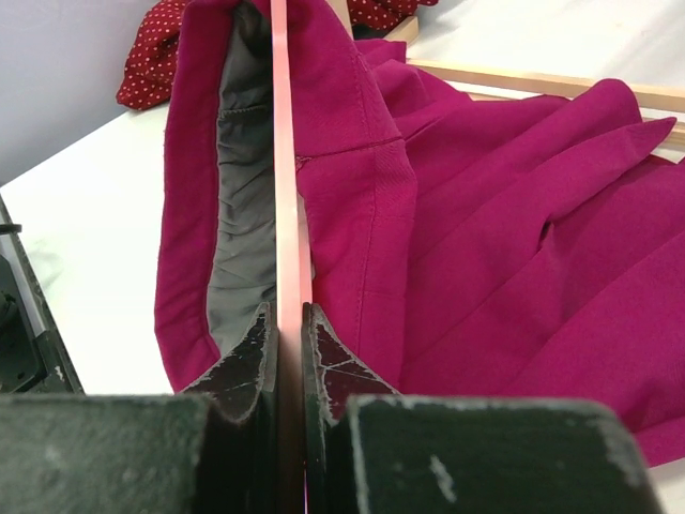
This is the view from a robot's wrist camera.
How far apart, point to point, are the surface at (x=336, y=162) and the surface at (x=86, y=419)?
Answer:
approx. 6.7 in
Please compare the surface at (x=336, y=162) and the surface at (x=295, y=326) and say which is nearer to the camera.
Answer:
the surface at (x=295, y=326)
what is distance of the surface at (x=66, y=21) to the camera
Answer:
approx. 22.5 in
